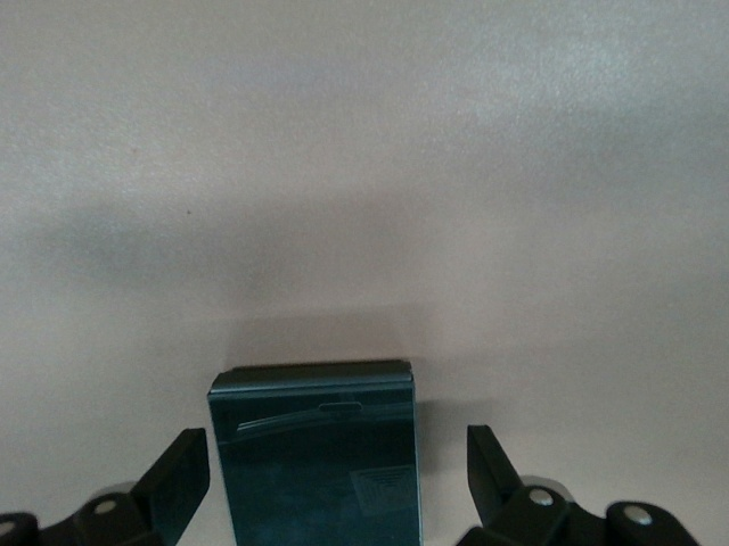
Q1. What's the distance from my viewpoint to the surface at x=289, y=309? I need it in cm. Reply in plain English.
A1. From where the picture was taken, the surface at x=289, y=309 is about 15.8 cm away.

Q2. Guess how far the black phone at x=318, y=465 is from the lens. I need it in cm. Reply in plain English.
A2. The black phone at x=318, y=465 lies at roughly 15.5 cm from the camera.

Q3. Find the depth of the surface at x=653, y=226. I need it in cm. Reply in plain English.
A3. The estimated depth of the surface at x=653, y=226 from the camera is 14.9 cm.

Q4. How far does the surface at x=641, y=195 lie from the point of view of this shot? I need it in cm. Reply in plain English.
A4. From where the picture was taken, the surface at x=641, y=195 is about 14.6 cm away.

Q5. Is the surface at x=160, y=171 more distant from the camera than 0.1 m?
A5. Yep

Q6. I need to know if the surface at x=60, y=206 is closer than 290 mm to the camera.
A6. Yep

